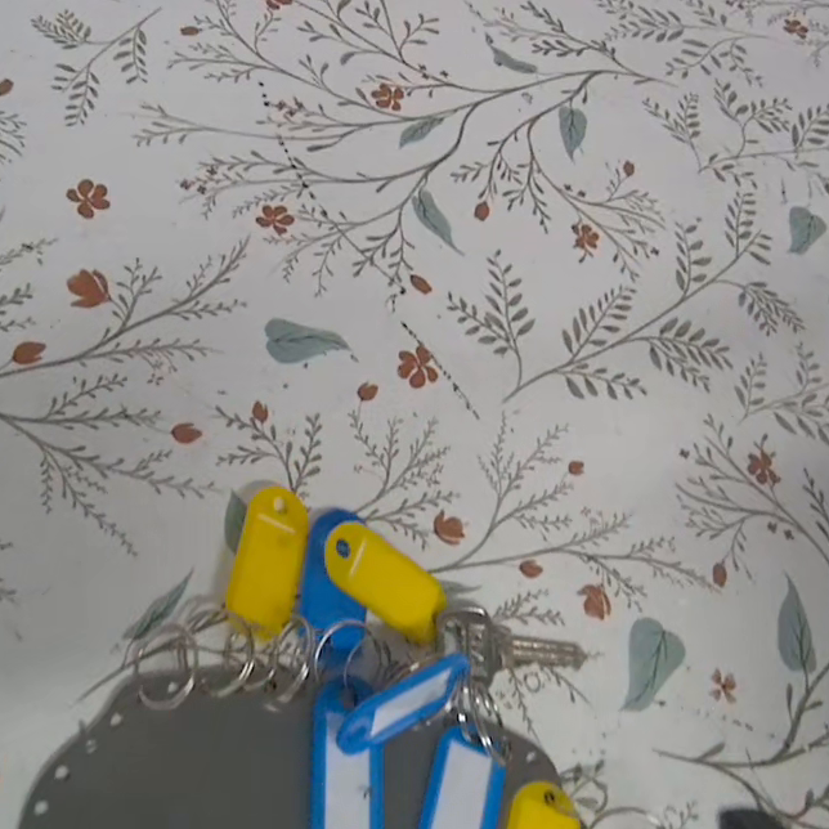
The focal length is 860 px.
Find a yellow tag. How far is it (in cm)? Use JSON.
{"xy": [267, 572], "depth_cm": 27.9}
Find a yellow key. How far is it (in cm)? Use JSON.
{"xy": [542, 824], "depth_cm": 26.0}
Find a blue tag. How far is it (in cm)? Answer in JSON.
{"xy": [465, 792], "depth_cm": 26.1}
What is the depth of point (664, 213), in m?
0.397
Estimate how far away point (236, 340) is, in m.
0.323
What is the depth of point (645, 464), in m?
0.332
